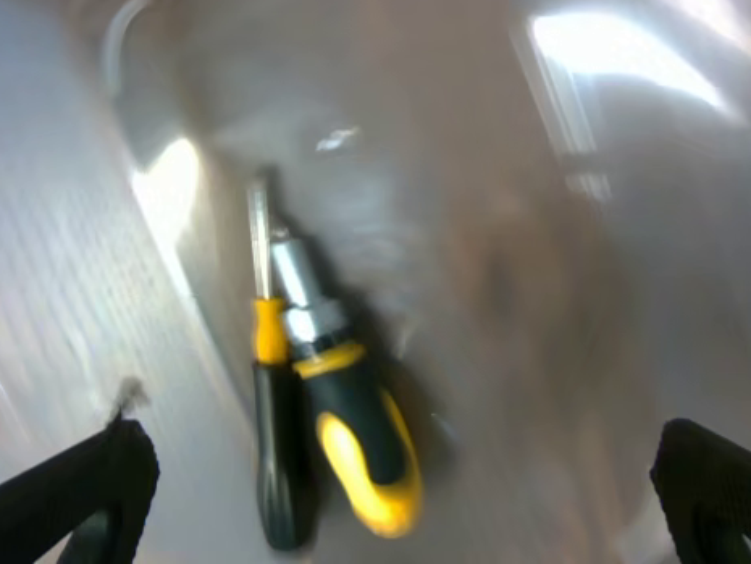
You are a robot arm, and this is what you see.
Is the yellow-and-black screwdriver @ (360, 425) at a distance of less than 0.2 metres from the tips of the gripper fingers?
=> Yes.
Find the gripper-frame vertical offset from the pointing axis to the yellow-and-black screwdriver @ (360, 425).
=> 0.060 metres down.
